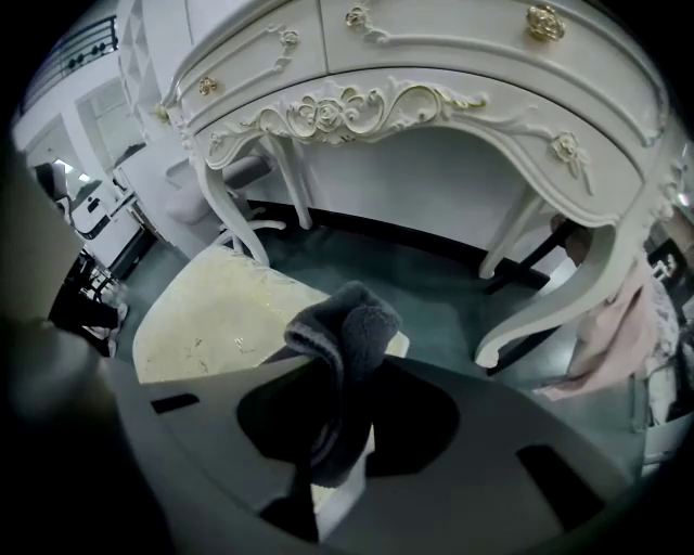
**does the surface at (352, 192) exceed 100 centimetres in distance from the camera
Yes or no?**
no

